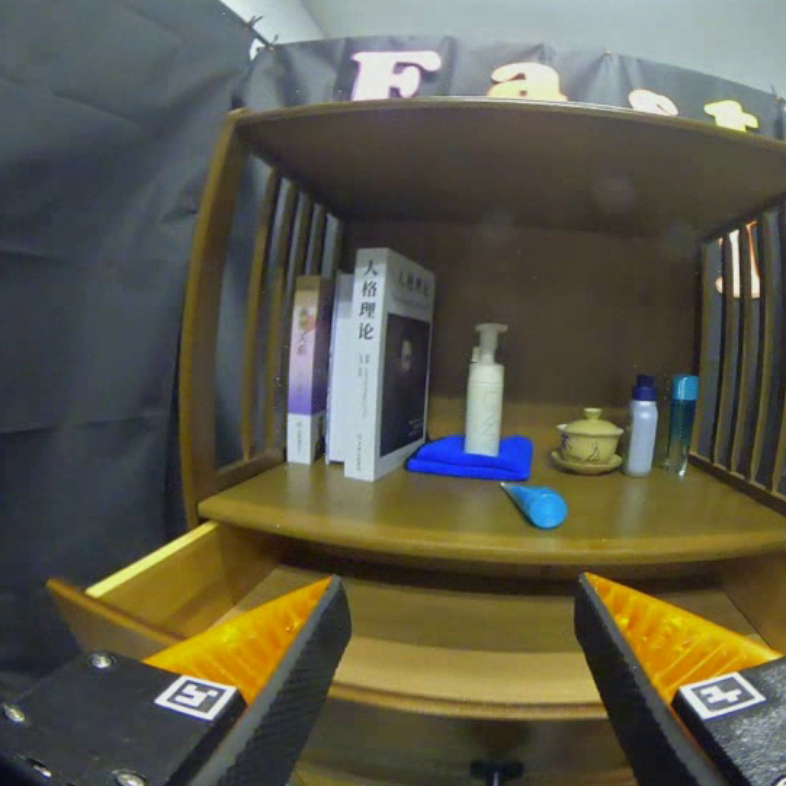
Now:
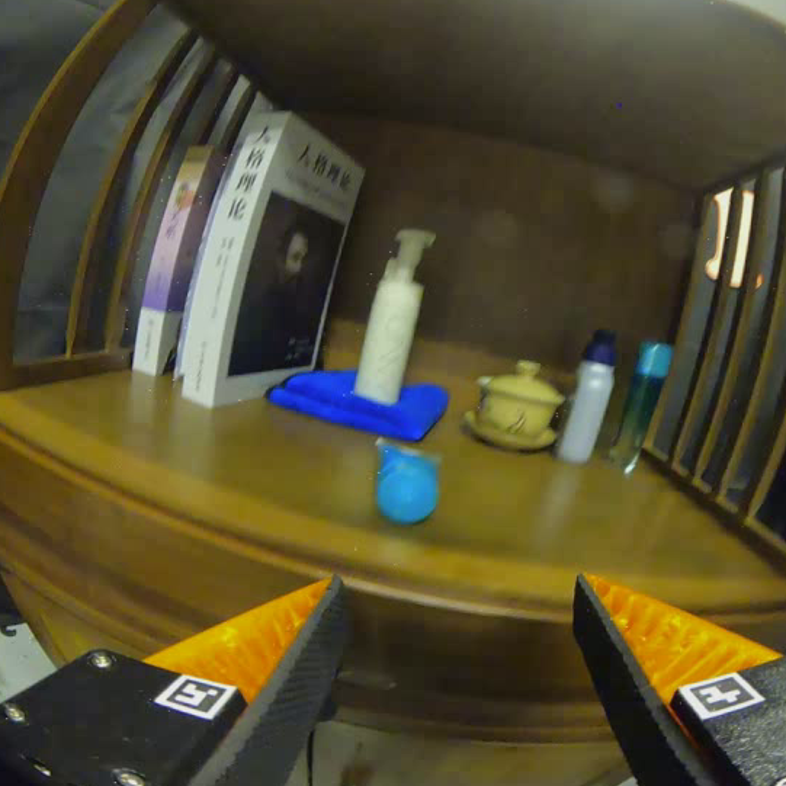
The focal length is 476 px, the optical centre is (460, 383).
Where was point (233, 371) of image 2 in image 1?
[382, 452]
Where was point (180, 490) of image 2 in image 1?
[405, 535]
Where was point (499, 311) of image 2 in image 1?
[559, 369]
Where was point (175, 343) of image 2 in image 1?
[321, 436]
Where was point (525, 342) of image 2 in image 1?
[585, 389]
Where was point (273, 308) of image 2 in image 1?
[398, 400]
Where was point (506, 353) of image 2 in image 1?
[574, 403]
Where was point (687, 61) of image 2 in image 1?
[670, 167]
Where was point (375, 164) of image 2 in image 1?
[440, 266]
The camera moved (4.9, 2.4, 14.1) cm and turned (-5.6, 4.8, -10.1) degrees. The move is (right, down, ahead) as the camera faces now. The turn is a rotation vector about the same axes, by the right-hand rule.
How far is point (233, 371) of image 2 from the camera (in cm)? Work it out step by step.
Match in image 1: (382, 452)
Lens distortion: too large to triangulate
Estimated depth ≈ 34.6 cm
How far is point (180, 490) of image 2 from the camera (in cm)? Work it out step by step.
Match in image 1: (405, 535)
Lens distortion: too large to triangulate
Estimated depth ≈ 19.9 cm
